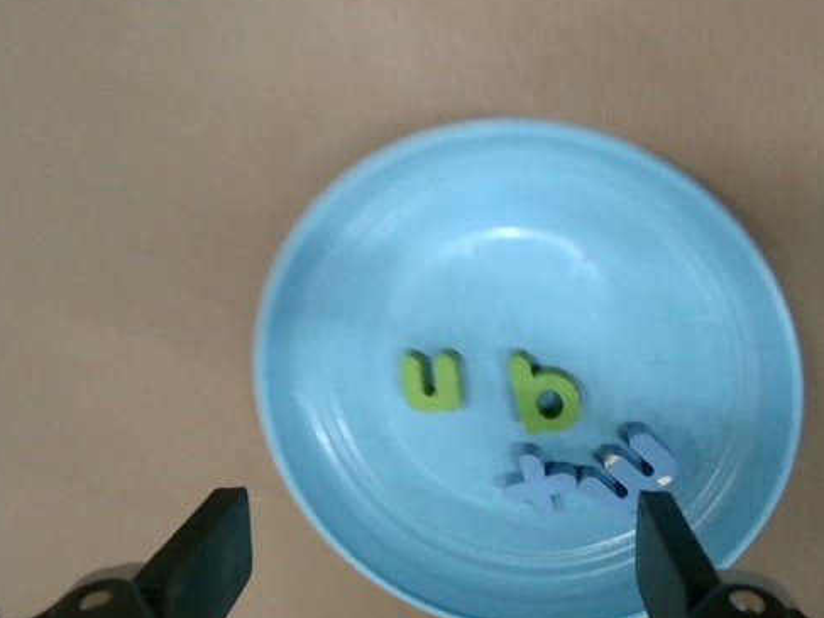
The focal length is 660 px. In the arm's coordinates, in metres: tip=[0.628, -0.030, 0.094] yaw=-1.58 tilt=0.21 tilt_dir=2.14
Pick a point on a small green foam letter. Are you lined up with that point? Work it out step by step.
Small green foam letter: at (432, 383)
Going straight down, the gripper lands at: (500, 390)
Gap right in the image ≈ -0.028 m
Gap up in the image ≈ 0.002 m
Image right, in the arm's axes = (cos(yaw), sin(yaw)) = (cos(-1.58), sin(-1.58)) = (-0.009, -1.000)
Image up, in the arm's axes = (-sin(yaw), cos(yaw)) = (1.000, -0.009)
Move = gap right * image right + gap up * image up = -0.028 * (-0.009, -1.000) + 0.002 * (1.000, -0.009) = (0.002, 0.028) m
Target = tip + move = (0.628, -0.030) + (0.002, 0.028) = (0.630, -0.002) m
Length of the move = sqrt(0.002^2 + 0.028^2) = 0.028 m
Lined up (within 0.02 m)? 0.028 >= 0.02, so no
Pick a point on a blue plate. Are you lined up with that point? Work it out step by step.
Blue plate: at (484, 239)
Going straight down, the gripper lands at: (500, 390)
Gap right in the image ≈ -0.005 m
Gap up in the image ≈ 0.060 m
Image right, in the arm's axes = (cos(yaw), sin(yaw)) = (cos(-1.58), sin(-1.58)) = (-0.009, -1.000)
Image up, in the arm's axes = (-sin(yaw), cos(yaw)) = (1.000, -0.009)
Move = gap right * image right + gap up * image up = -0.005 * (-0.009, -1.000) + 0.060 * (1.000, -0.009) = (0.060, 0.004) m
Target = tip + move = (0.628, -0.030) + (0.060, 0.004) = (0.688, -0.026) m
Length of the move = sqrt(0.060^2 + 0.004^2) = 0.060 m
Lined up (within 0.02 m)? 0.060 >= 0.02, so no
